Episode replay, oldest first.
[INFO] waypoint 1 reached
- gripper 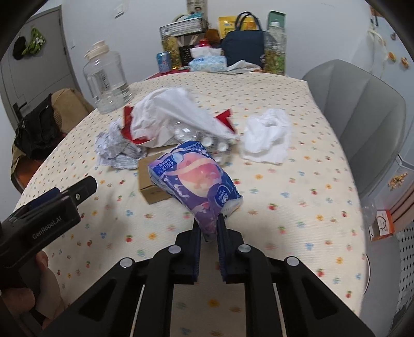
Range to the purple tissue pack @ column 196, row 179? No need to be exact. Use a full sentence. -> The camera sees the purple tissue pack @ column 196, row 179 at a depth of 117 mm.
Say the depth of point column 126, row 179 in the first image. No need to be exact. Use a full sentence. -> Seen from the camera, point column 126, row 179 in the first image lies at a depth of 186 mm.
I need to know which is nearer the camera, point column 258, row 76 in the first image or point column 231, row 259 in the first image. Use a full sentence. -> Of point column 258, row 76 in the first image and point column 231, row 259 in the first image, the one in front from the camera's view is point column 231, row 259 in the first image.
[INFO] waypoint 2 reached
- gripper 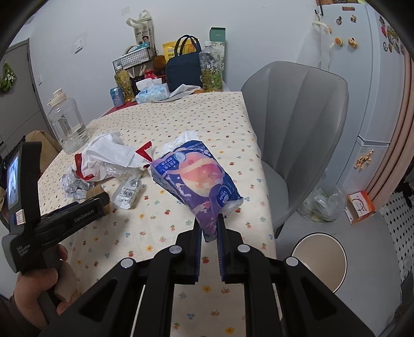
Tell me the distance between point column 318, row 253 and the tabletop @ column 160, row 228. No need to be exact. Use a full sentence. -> A string stretched from point column 318, row 253 to the tabletop @ column 160, row 228 would measure 645 mm.
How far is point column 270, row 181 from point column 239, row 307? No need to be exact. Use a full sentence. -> The segment joining point column 270, row 181 and point column 239, row 307 has a length of 559 mm.
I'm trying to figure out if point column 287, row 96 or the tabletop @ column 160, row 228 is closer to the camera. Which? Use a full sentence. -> Between the tabletop @ column 160, row 228 and point column 287, row 96, the nearer to the camera turns out to be the tabletop @ column 160, row 228.
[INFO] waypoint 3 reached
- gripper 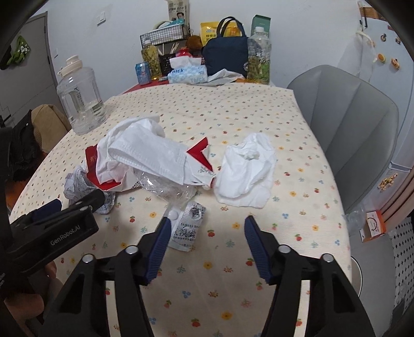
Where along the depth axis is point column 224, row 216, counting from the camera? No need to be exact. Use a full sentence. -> Relative to the camera, point column 224, row 216 sits at a depth of 158 mm.
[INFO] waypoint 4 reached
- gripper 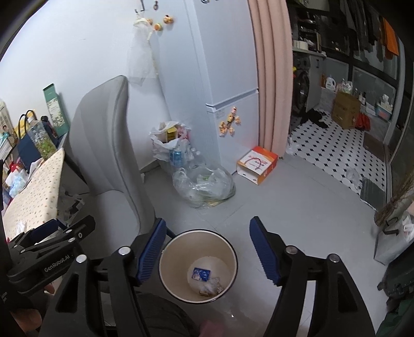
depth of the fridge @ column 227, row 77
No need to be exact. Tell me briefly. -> The depth of the fridge @ column 227, row 77 is 723 mm.
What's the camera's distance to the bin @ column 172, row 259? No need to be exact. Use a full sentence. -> In this image, the depth of the bin @ column 172, row 259 is roughly 501 mm.
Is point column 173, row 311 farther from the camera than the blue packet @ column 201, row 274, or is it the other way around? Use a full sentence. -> Between point column 173, row 311 and the blue packet @ column 201, row 274, the one lying at greater depth is the blue packet @ column 201, row 274.
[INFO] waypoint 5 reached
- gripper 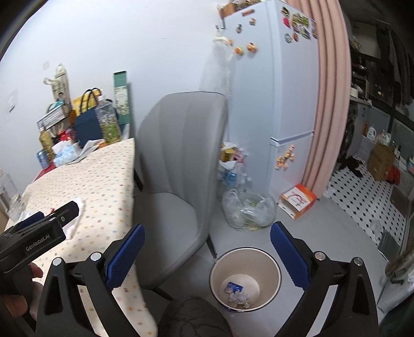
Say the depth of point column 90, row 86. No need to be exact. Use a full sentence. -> From the viewpoint of this photo, point column 90, row 86 is 708 mm away.
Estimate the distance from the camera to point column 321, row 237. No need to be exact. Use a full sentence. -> From the lens, point column 321, row 237 is about 874 mm away.
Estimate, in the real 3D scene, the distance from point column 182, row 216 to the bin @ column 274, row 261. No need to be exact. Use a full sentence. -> Going straight from point column 182, row 216 to the bin @ column 274, row 261 covers 411 mm.
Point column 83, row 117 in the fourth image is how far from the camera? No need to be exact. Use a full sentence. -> Point column 83, row 117 in the fourth image lies at roughly 487 mm from the camera.
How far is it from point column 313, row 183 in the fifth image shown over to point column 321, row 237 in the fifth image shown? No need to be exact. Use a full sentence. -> In the real scene, point column 313, row 183 in the fifth image shown and point column 321, row 237 in the fifth image shown are separated by 458 mm, point to point.
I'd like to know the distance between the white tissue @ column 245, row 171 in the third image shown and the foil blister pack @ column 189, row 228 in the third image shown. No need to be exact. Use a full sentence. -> Measured in 3D, the distance from the white tissue @ column 245, row 171 in the third image shown to the foil blister pack @ column 189, row 228 in the third image shown is 90 mm.
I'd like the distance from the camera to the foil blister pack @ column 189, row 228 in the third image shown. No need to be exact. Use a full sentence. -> The picture puts the foil blister pack @ column 189, row 228 in the third image shown at a depth of 127 mm.
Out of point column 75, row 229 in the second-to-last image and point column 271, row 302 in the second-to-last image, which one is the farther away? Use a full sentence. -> Between point column 75, row 229 in the second-to-last image and point column 271, row 302 in the second-to-last image, the one lying at greater depth is point column 271, row 302 in the second-to-last image.
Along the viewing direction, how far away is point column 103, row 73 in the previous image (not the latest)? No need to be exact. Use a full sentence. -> The distance between the lens and point column 103, row 73 in the previous image (not the latest) is 709 mm.
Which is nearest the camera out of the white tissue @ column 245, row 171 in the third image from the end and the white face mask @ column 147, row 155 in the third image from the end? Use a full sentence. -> In the depth comparison of the white tissue @ column 245, row 171 in the third image from the end and the white face mask @ column 147, row 155 in the third image from the end, the closer one is the white face mask.
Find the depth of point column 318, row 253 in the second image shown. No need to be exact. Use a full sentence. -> The estimated depth of point column 318, row 253 in the second image shown from the camera is 481 mm.
